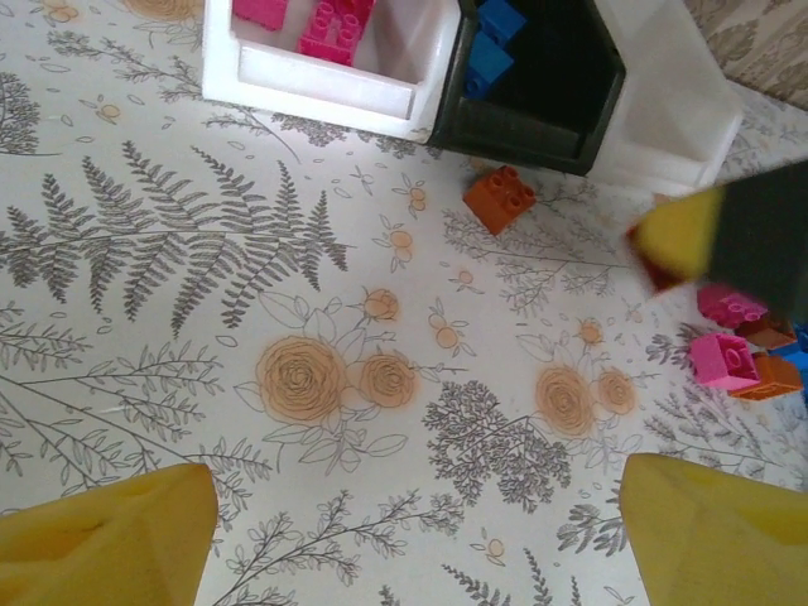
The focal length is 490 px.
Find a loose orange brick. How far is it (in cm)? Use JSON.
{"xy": [503, 200], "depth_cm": 29.6}
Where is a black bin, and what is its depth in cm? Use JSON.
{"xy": [518, 136], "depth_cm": 30.2}
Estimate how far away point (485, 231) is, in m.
0.306
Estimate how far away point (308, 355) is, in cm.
22.4
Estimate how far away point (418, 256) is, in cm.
27.5
